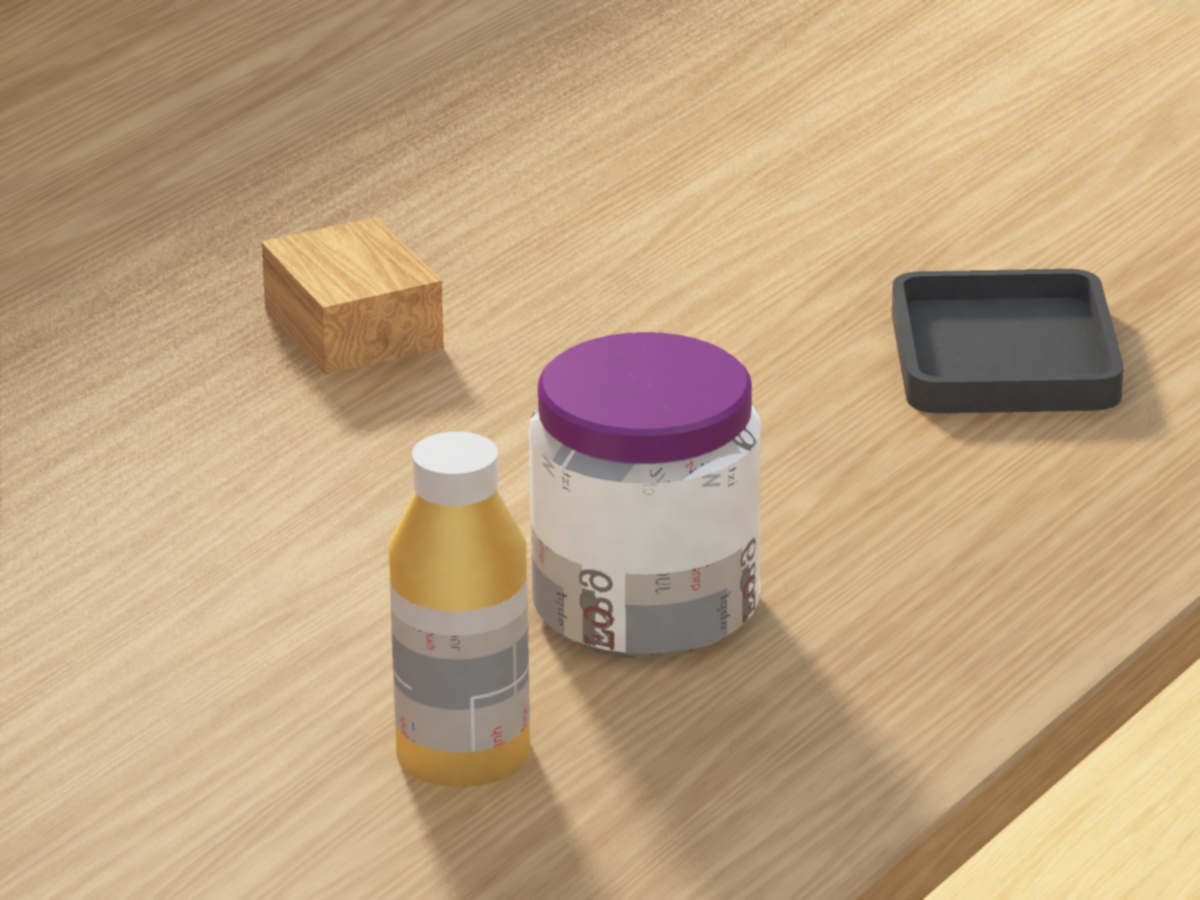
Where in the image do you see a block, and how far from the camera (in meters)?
(352, 295), 1.851 meters

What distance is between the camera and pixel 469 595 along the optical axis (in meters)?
1.54

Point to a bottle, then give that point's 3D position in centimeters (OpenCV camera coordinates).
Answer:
(459, 619), at (-5.0, 6.0, 154.8)

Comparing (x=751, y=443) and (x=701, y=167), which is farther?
(x=701, y=167)

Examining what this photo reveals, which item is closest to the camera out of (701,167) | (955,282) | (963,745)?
(963,745)

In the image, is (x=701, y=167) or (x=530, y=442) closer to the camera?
(x=530, y=442)

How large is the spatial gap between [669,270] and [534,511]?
1.004 ft

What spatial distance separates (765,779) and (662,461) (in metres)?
0.12

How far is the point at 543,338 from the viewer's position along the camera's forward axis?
6.183 feet

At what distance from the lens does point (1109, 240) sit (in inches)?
77.23

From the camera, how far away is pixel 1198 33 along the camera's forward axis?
7.082ft

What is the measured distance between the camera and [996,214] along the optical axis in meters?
1.99

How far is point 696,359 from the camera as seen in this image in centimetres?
165.6

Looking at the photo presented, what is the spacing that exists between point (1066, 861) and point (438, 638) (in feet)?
5.31

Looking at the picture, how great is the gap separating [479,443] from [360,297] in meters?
0.31

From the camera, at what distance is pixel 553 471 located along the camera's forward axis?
1.63 m

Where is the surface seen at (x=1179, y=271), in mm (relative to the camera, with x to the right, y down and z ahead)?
(255, -79, 1935)

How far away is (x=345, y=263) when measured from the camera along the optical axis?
187.7cm

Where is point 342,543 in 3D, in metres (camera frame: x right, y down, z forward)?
(-0.102, 0.037, 1.735)
